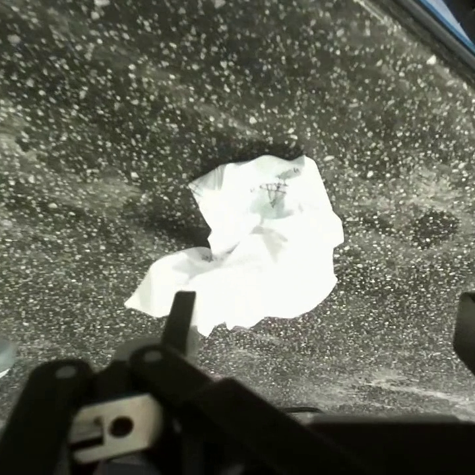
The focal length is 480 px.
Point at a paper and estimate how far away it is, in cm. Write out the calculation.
Pixel: (262, 276)
Edge pixels: (153, 264), (340, 223)
Size in pixels = sqrt((340 - 153)^2 + (264 - 223)^2) = 191 px
Actual size ≈ 10.0 cm
Distance from the camera = focal length * actual size / size in pixels = 480 * 10.0 / 191 = 25.1 cm
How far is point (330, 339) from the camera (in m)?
0.41
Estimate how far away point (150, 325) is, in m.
0.37
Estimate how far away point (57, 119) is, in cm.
22.0
